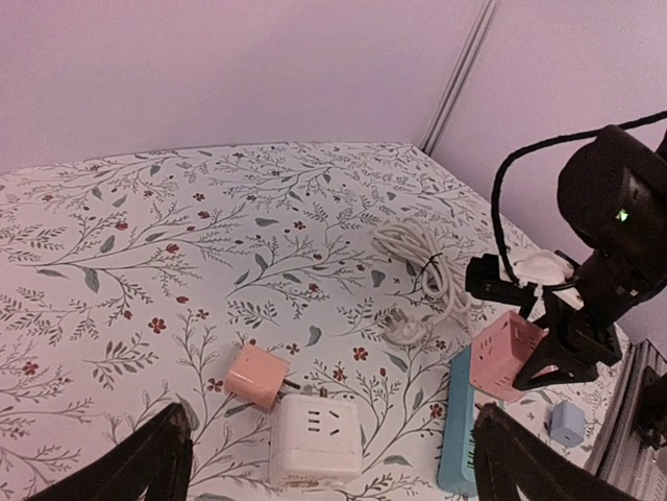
**Question:** Tell me which of the point at [567, 412] and the point at [600, 344] is more distant from the lens.
A: the point at [567, 412]
B: the point at [600, 344]
**Answer:** A

**Question:** I need to know: is the point at [572, 215] over 9.4 cm from the camera?
A: No
B: Yes
**Answer:** B

**Question:** Measure the straight-line distance from the point at [441, 74] to the point at [600, 344].
A: 75.1 cm
B: 117.6 cm
C: 184.1 cm
**Answer:** A

**Question:** Seen from the camera, which is farther off, the point at [539, 326] or the point at [349, 103]?
A: the point at [349, 103]
B: the point at [539, 326]
**Answer:** A

**Question:** How far back from the lens is the point at [441, 74]?
A: 46.6 cm
B: 77.2 cm
**Answer:** B

**Question:** the depth at the point at [416, 127]?
A: 157.5 cm
B: 86.0 cm
**Answer:** B

**Question:** I want to know how far the point at [567, 412] is from the point at [416, 127].
A: 36.3 cm
B: 73.7 cm
C: 51.7 cm
**Answer:** B

